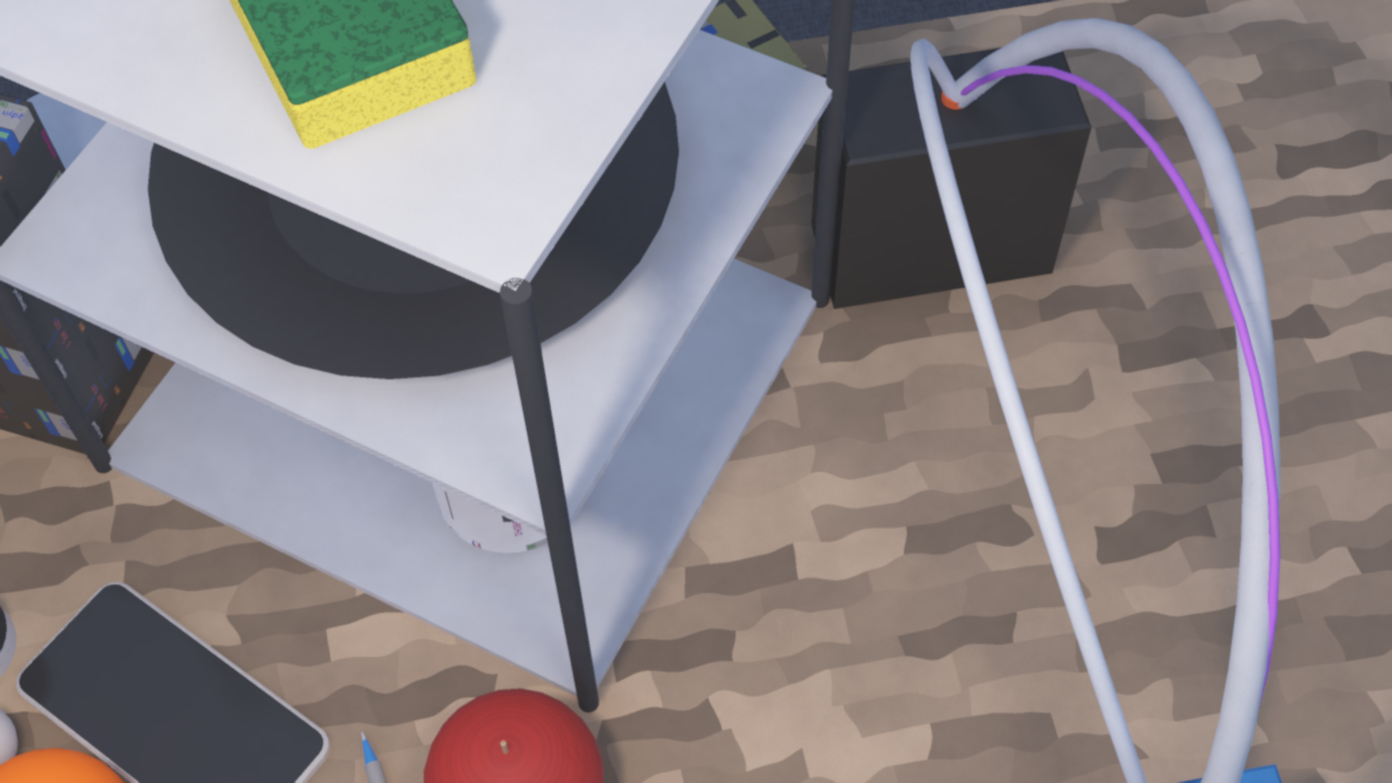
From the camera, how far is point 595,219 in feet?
2.74

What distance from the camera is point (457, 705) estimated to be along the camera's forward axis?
3.054 ft

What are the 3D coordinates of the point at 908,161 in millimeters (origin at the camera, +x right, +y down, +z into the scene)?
(107, -116, 938)

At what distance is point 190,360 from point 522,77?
0.24 metres

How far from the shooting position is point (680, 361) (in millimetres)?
1024

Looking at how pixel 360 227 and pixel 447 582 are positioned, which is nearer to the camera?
pixel 360 227

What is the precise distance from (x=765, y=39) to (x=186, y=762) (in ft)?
1.64

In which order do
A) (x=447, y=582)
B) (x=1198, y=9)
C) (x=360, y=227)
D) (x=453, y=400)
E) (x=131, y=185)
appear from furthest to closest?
1. (x=1198, y=9)
2. (x=447, y=582)
3. (x=131, y=185)
4. (x=453, y=400)
5. (x=360, y=227)

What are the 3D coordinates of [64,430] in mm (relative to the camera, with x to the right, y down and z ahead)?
(-334, 21, 986)

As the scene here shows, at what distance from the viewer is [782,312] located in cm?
103.9

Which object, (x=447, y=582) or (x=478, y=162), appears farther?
(x=447, y=582)

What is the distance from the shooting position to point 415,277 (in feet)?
2.72

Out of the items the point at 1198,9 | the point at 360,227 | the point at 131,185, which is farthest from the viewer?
the point at 1198,9

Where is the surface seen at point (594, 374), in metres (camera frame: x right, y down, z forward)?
(-0.044, -0.008, 0.807)

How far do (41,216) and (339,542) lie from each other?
0.23 metres

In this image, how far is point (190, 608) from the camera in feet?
3.15

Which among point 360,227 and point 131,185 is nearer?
point 360,227

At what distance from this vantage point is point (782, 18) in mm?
2213

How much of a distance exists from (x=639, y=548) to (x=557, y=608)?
0.176ft

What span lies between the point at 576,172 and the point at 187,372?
0.46 m

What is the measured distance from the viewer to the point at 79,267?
84.0 cm

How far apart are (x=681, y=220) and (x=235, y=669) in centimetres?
32.4

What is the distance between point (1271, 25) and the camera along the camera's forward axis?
1147mm
